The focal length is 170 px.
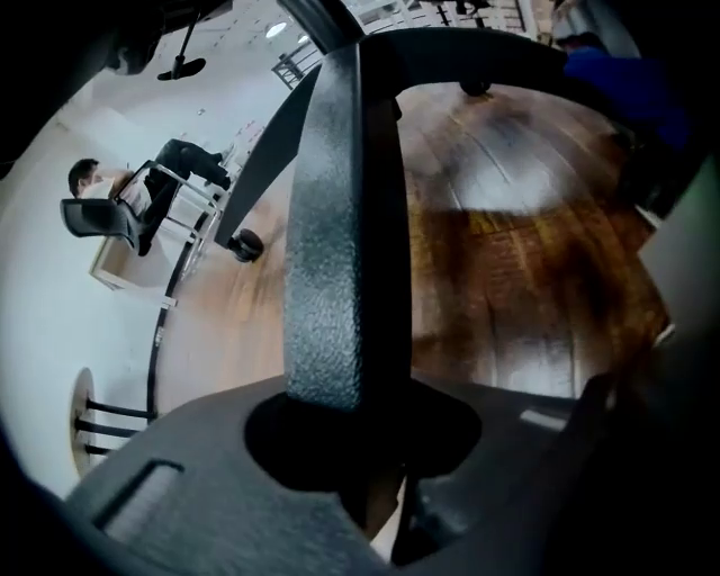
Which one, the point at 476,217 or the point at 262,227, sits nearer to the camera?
the point at 476,217

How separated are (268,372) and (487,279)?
26.4cm

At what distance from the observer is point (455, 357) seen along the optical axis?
0.371 feet

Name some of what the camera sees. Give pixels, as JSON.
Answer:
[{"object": "seated person", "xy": [135, 203]}]

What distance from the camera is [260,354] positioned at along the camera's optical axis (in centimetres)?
21.0

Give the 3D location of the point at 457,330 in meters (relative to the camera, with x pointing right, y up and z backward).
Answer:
(0.079, -0.037, -0.120)

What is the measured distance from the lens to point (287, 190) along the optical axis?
38.6 centimetres

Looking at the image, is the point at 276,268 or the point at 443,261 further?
the point at 276,268

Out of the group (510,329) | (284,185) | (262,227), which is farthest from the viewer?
(284,185)

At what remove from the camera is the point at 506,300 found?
0.353 ft

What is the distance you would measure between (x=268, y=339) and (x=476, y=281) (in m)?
0.252

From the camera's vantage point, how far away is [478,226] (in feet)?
0.453

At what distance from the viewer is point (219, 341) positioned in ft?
0.953

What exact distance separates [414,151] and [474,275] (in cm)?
22.1

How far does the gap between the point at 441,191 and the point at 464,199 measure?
1.15 inches

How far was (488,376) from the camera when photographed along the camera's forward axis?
0.315 ft

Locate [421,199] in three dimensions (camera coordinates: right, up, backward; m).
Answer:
(0.076, 0.098, -0.181)

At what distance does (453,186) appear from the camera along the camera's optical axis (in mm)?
166
